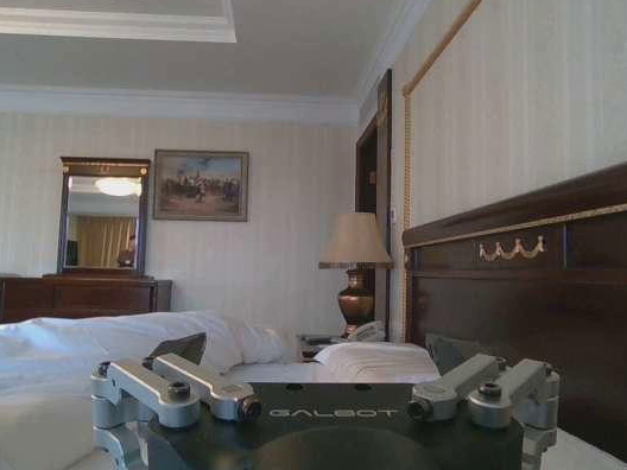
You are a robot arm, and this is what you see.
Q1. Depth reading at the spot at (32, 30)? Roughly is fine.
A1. 2.8 m.

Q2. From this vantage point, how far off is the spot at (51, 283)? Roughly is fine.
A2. 3.2 m.

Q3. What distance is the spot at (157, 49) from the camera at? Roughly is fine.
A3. 3.0 m.

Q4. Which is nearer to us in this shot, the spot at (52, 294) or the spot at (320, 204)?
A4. The spot at (52, 294).

